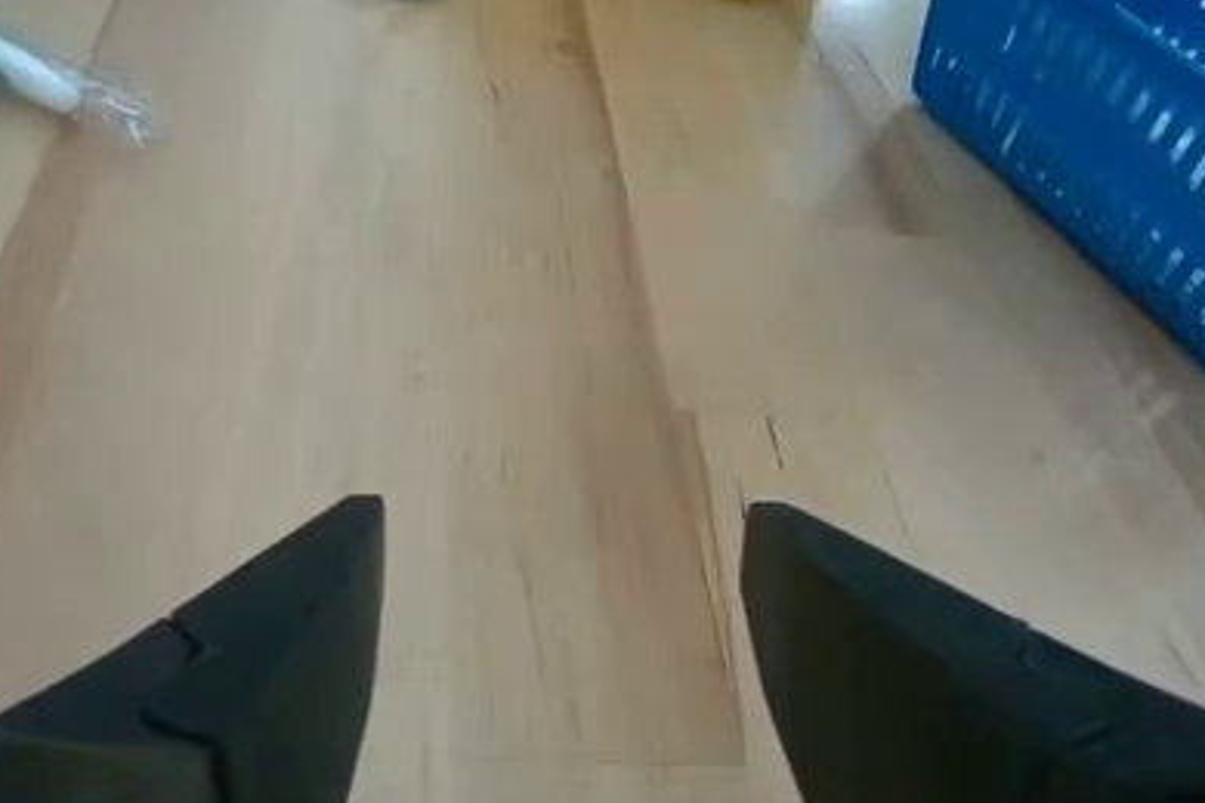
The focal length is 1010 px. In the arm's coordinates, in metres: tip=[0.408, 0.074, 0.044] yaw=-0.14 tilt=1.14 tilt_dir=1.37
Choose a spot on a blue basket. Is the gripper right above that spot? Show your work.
Blue basket: at (1200, 84)
Spot straight below the gripper: (508, 761)
Error right in the image ≈ 0.148 m
Error up in the image ≈ 0.134 m
Image right, in the arm's axes = (cos(yaw), sin(yaw)) = (cos(-0.14), sin(-0.14)) = (0.990, -0.140)
Image up, in the arm's axes = (-sin(yaw), cos(yaw)) = (0.140, 0.990)
Move = error right × image right + error up × image up = 0.148 × (0.990, -0.140) + 0.134 × (0.140, 0.990) = (0.165, 0.112) m
Target = tip + move = (0.408, 0.074) + (0.165, 0.112) = (0.573, 0.186) m
Length of the move = √(0.165² + 0.112²) = 0.199 m
Lined up (within 0.02 m)? 0.199 ≥ 0.02, so no
